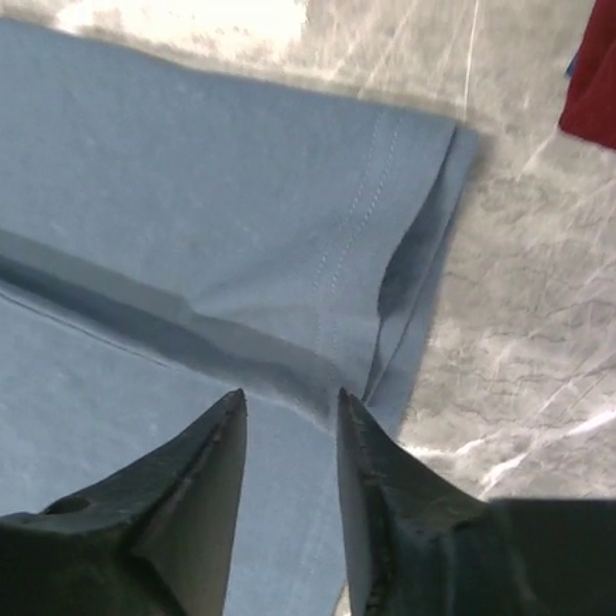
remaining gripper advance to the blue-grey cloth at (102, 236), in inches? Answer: 3.2 inches
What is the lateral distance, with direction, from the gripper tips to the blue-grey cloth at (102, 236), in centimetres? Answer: 7.4 centimetres to the left
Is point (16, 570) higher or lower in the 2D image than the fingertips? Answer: lower
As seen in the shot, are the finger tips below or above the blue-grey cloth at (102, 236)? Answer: below
